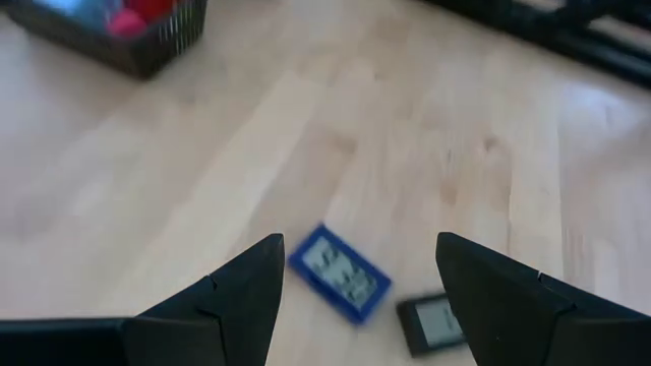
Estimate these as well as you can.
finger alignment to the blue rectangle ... left: 0.1 inches, down: 2.7 inches
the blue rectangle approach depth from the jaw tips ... 3.3 inches
